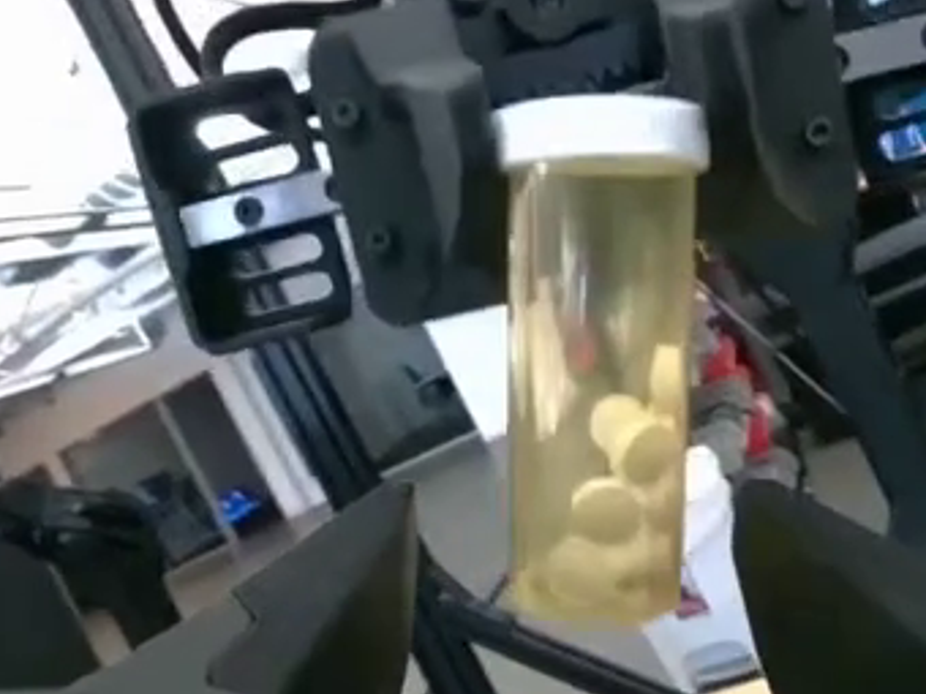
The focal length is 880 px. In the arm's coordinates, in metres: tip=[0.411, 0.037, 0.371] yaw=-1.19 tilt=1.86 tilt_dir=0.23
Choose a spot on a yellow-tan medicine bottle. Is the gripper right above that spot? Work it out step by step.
Yellow-tan medicine bottle: pixel (600, 387)
Spot straight below the gripper: (573, 512)
Error right in the picture ~ 0.009 m
Error up in the picture ~ -0.005 m (measured in the arm's xy plane; from this camera angle, the point appears above the landing spot)
Picture right, in the arm's axes = (cos(yaw), sin(yaw)) = (cos(-1.19), sin(-1.19)) = (0.372, -0.928)
Picture up, in the arm's axes = (-sin(yaw), cos(yaw)) = (0.928, 0.372)
Move = error right * picture right + error up * picture up = 0.009 * (0.372, -0.928) + (-0.005) * (0.928, 0.372) = (-0.001, -0.010) m
New position = tip + move = (0.411, 0.037) + (-0.001, -0.010) = (0.410, 0.027) m
Distance to move = sqrt((-0.001)**2 + (-0.010)**2) = 0.010 m
Lined up (within 0.02 m)? 0.010 < 0.02, so yes
